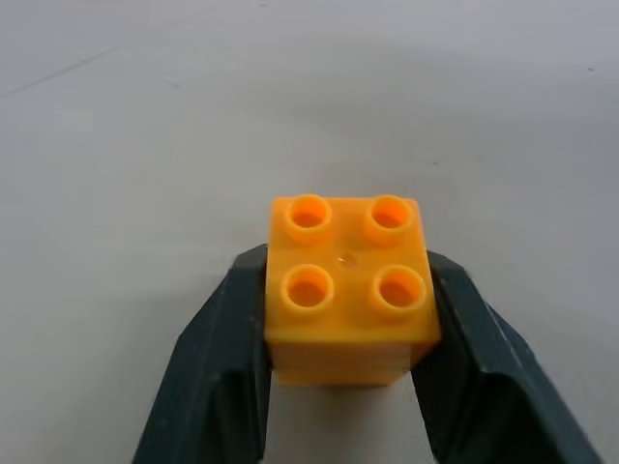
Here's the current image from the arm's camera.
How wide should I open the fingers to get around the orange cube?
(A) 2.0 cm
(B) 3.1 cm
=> B
